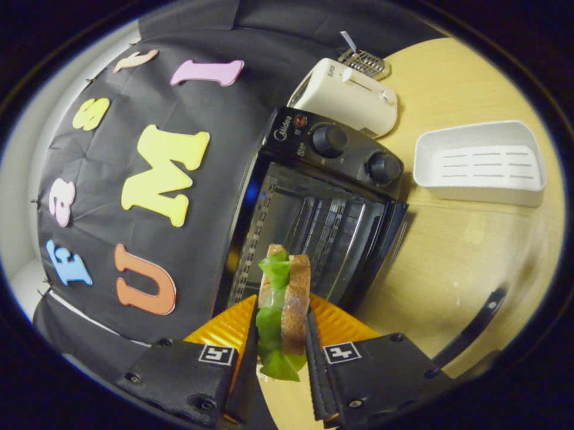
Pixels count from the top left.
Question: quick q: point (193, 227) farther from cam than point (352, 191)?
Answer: yep

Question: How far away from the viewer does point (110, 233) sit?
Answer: 510 mm

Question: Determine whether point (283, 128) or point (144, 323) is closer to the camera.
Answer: point (283, 128)

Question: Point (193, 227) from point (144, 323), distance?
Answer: 651 mm

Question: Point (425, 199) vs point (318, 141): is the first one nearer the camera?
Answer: nope

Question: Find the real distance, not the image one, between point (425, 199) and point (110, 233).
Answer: 931 mm

